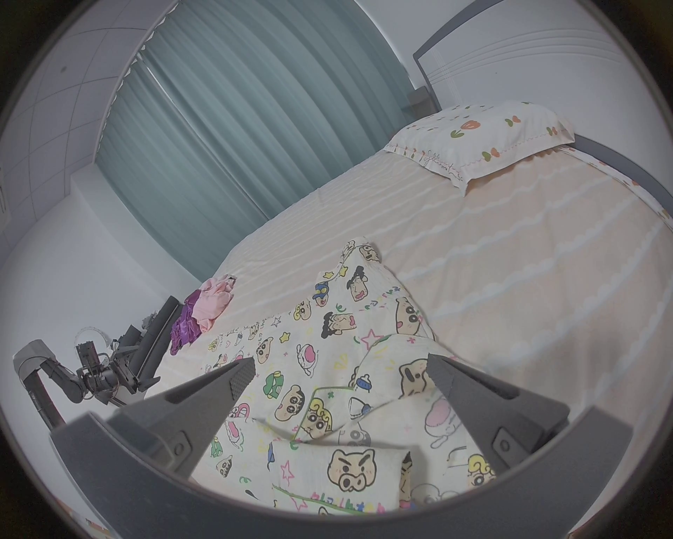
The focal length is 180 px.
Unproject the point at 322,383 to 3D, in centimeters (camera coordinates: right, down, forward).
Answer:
(-1.8, 14.5, 20.7)

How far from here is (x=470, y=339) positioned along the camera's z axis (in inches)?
6.00

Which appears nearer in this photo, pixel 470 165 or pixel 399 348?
pixel 399 348

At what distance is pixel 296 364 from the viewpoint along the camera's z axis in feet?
0.851

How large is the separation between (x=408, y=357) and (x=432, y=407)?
0.179 ft

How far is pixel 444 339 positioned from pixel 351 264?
0.187 m

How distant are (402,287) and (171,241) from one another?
9.071 feet

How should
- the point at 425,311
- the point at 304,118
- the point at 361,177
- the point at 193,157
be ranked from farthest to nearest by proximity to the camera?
the point at 193,157
the point at 304,118
the point at 361,177
the point at 425,311

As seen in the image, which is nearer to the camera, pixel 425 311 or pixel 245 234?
pixel 425 311

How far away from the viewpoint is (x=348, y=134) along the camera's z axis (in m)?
1.184

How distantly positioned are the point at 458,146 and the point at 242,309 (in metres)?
0.712

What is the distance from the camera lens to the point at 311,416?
6.63 inches

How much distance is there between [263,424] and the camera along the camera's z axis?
0.663 feet

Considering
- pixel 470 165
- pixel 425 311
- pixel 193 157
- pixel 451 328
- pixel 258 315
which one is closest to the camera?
pixel 451 328

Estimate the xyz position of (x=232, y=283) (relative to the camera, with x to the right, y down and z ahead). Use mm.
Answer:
(-472, 61, 752)

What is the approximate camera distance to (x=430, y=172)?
0.433 metres

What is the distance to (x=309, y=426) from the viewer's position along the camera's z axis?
16.4 centimetres

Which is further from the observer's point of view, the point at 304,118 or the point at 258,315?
the point at 304,118

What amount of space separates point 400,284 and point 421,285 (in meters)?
0.029

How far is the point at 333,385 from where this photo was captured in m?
0.199

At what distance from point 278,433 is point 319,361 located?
0.380 feet

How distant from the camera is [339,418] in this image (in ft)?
0.537

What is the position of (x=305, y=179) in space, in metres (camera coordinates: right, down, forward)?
(-0.259, -0.755, 1.414)
